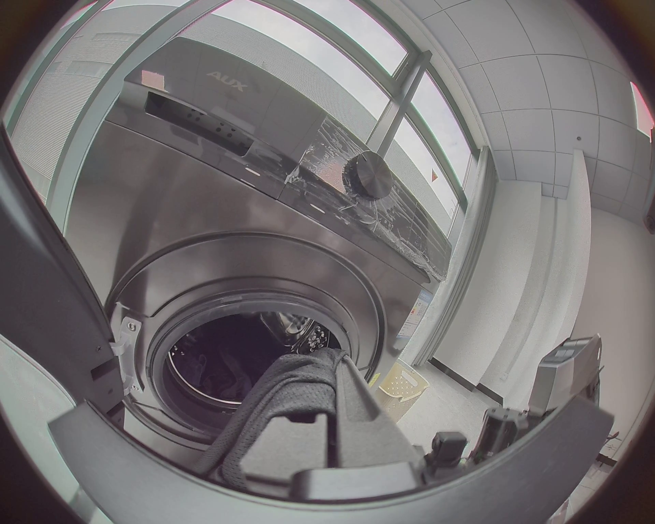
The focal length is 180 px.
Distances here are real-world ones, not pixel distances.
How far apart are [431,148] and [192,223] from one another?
183.9 cm

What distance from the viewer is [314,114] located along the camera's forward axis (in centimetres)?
15.5

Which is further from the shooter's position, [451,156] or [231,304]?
[451,156]

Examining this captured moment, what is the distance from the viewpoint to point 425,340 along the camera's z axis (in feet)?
5.211

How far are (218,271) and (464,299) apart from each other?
8.525 feet

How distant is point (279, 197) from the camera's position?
0.534 feet

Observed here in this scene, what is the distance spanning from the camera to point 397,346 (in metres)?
0.342

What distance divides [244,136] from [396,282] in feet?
0.915

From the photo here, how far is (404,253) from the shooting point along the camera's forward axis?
26.0 centimetres

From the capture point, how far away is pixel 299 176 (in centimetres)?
16.1

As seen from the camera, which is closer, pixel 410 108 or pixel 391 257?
pixel 391 257

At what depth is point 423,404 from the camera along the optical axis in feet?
3.296

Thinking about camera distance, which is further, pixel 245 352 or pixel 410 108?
pixel 410 108

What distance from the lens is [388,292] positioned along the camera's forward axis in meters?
0.275

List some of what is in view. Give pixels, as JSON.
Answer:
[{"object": "cloth", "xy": [287, 396]}]

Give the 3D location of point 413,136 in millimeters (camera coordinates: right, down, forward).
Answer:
(714, -1030, 1187)

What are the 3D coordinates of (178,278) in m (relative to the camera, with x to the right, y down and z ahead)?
(-0.147, 0.017, 0.144)

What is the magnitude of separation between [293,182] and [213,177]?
0.245 ft
